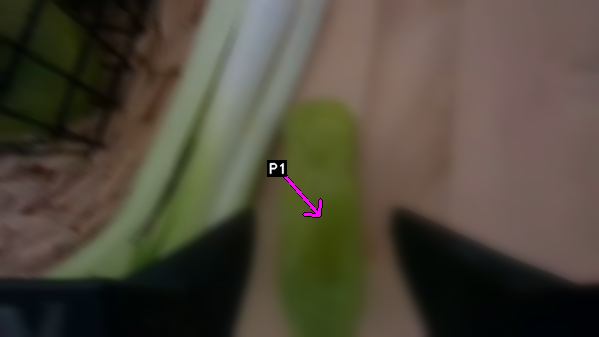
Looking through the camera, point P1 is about 15.1 cm away.
